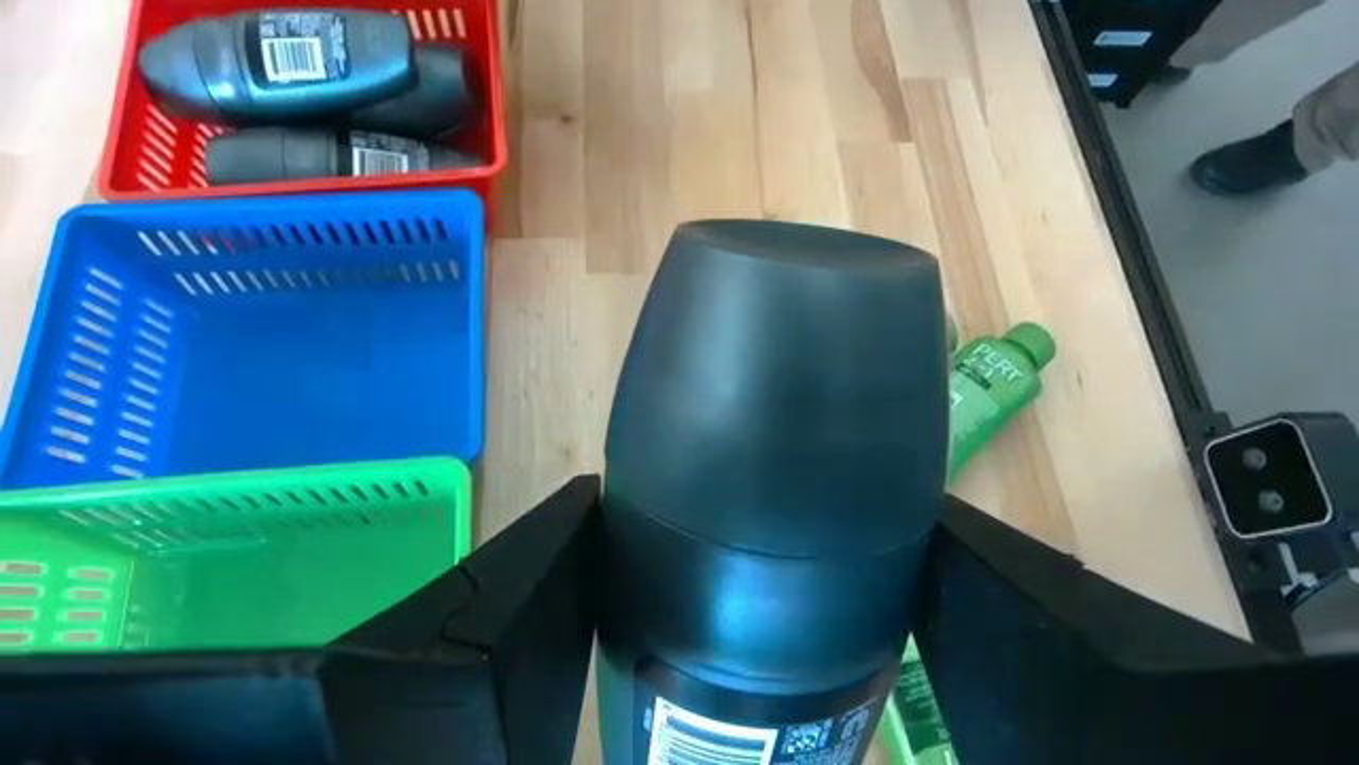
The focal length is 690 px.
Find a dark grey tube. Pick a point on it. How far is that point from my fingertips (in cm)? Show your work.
Where the fingertips would meet: pixel (749, 509), depth: about 11.0 cm
Dark grey tube: pixel (769, 521), depth: about 7.6 cm
Ahead = object depth - fingertip depth = 7.6 - 11.0 = -3.4 cm
Right of the fingertips: about -0.1 cm
Down from the fingertips: about -0.4 cm
Total distance = sqrt(ahead^2 + right^2 + down^2) = sqrt((-3.4)^2 + (-0.1)^2 + (-0.4)^2) = 3.4 cm
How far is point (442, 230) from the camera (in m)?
0.284
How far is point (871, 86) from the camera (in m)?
0.388
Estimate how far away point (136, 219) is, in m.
0.256
